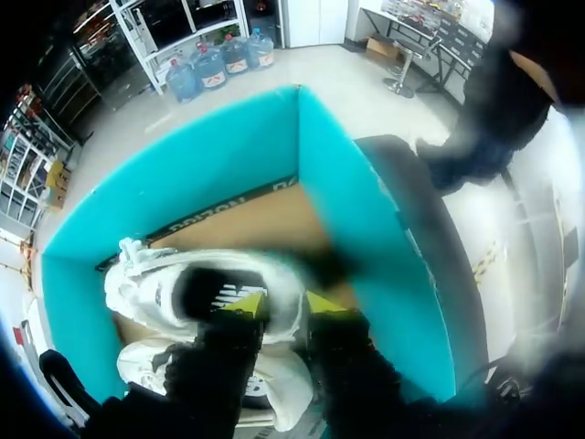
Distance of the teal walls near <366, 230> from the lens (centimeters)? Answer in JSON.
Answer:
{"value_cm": 13.2}
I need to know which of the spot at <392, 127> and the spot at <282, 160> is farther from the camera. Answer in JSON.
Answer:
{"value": "spot at <392, 127>"}
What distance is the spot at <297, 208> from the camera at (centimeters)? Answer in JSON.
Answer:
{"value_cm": 24.5}
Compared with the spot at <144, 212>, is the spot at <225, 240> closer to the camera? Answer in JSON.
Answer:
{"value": false}
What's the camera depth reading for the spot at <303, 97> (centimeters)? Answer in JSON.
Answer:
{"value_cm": 12.7}
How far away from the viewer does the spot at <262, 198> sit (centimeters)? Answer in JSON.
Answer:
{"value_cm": 25.2}
